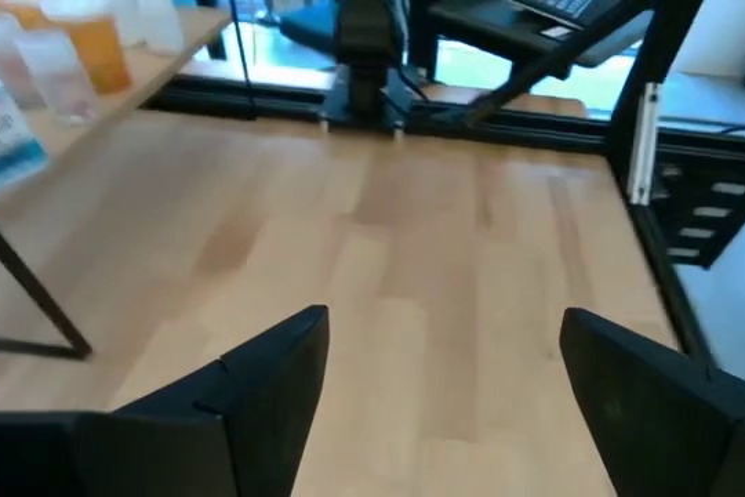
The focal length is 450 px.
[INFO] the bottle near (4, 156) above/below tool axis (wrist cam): Up 1.6cm.
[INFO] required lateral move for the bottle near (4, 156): Left.
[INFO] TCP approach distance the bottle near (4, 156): 19.0cm.
